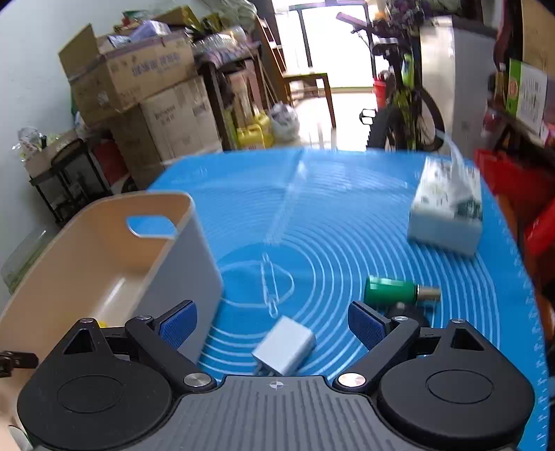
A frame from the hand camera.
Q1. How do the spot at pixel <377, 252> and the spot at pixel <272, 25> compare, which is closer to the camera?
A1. spot at pixel <377, 252>

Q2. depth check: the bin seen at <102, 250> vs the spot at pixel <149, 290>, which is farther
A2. bin seen at <102, 250>

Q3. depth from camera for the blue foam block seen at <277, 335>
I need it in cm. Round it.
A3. Can't see any blue foam block

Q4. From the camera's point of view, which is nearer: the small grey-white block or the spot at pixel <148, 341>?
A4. spot at pixel <148, 341>

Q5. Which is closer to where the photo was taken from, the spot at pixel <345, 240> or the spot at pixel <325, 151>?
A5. spot at pixel <345, 240>

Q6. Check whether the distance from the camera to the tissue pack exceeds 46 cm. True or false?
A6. False

